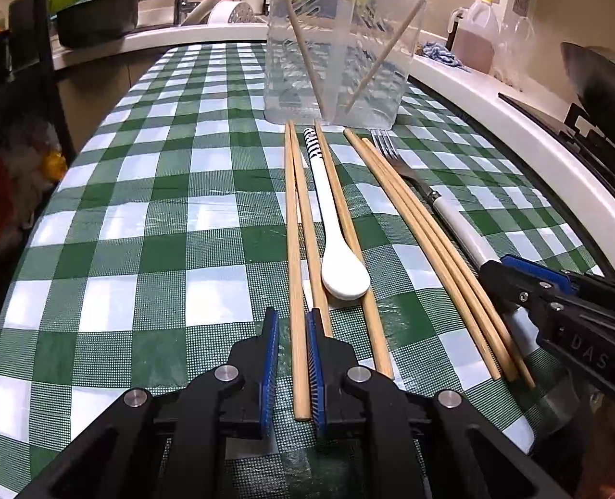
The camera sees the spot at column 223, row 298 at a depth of thirteen centimetres.
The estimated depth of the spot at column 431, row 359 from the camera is twelve centimetres.
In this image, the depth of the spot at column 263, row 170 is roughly twenty-one centimetres.
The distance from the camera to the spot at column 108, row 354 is ten centimetres.
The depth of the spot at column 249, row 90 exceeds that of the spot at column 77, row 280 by twenty centimetres.
